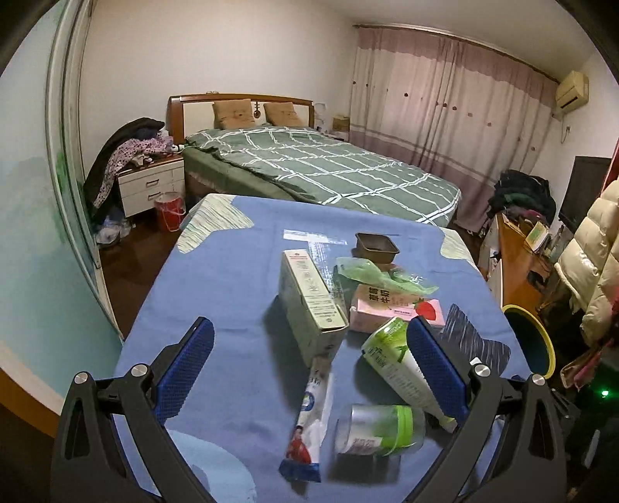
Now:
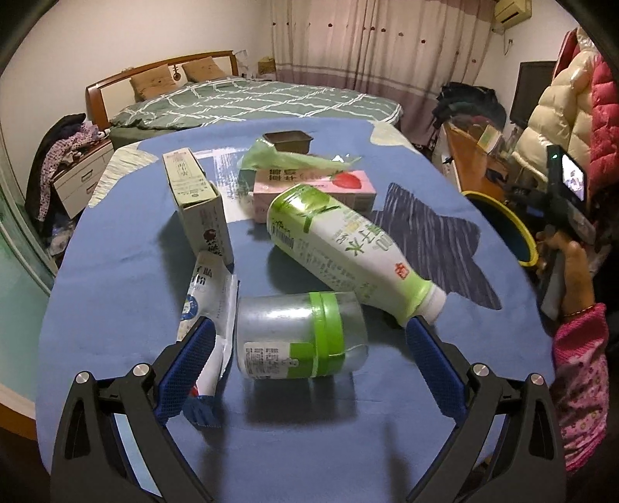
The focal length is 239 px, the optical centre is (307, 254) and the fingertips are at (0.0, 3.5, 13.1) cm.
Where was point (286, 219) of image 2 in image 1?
[386, 349]
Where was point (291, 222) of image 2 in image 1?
[390, 352]
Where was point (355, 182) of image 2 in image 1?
[432, 312]
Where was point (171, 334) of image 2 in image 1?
[275, 412]
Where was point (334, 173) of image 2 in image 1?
[417, 301]
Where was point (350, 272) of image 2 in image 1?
[421, 392]
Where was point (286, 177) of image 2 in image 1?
[382, 298]
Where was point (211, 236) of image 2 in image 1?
[329, 348]
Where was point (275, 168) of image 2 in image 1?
[374, 287]
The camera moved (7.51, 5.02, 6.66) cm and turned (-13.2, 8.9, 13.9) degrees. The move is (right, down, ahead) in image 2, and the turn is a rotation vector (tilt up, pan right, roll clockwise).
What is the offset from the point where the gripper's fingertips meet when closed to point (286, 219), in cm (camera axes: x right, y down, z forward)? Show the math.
Same point in image 1: (386, 349)
Lens distortion: too large to triangulate
Depth by eye ≈ 17.9 cm
Right of the camera = (x - centre x) × depth / focal length = (286 - 307) × 17.9 / 239 = -1.6 cm
Down from the camera = (y - centre y) × depth / focal length = (219 - 254) × 17.9 / 239 = -2.6 cm
From the fingertips = (right, down, depth) - fingertips = (-1.6, -2.6, 17.9) - (0.0, 3.5, 13.1) = (-1.6, -6.1, 4.8) cm
If I closed now, would that point be between the fingertips? no
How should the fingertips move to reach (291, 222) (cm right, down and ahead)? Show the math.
Same point in image 1: (390, 352)
Lens distortion: too large to triangulate
Depth by eye ≈ 17.8 cm
Right of the camera = (x - centre x) × depth / focal length = (291 - 307) × 17.8 / 239 = -1.2 cm
Down from the camera = (y - centre y) × depth / focal length = (222 - 254) × 17.8 / 239 = -2.4 cm
From the fingertips = (right, down, depth) - fingertips = (-1.2, -2.4, 17.8) - (0.0, 3.5, 13.1) = (-1.2, -5.9, 4.7) cm
If I closed now, would that point be between the fingertips? no
